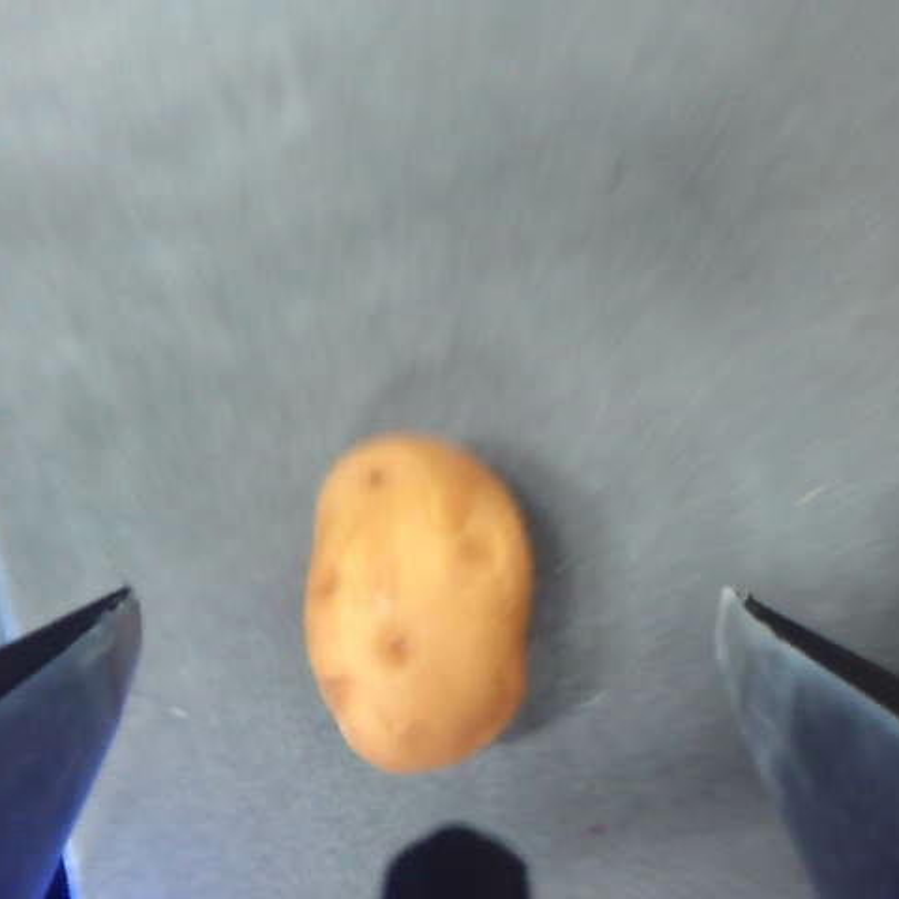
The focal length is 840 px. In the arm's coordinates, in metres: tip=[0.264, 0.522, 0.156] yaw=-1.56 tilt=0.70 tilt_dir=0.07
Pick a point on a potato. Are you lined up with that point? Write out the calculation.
Potato: at (418, 598)
Going straight down, the gripper lands at: (457, 655)
Error right in the picture ≈ -0.010 m
Error up in the picture ≈ 0.014 m
Picture right, in the arm's axes = (cos(yaw), sin(yaw)) = (cos(-1.56), sin(-1.56)) = (0.011, -1.000)
Picture up, in the arm's axes = (-sin(yaw), cos(yaw)) = (1.000, 0.011)
Move = error right · picture right + error up · picture up = -0.010 · (0.011, -1.000) + 0.014 · (1.000, 0.011) = (0.014, 0.010) m
Goal = tip + move = (0.264, 0.522) + (0.014, 0.010) = (0.278, 0.532) m
Distance to move = √(0.014² + 0.010²) = 0.017 m
Lined up (within 0.02 m)? 0.017 < 0.02, so yes
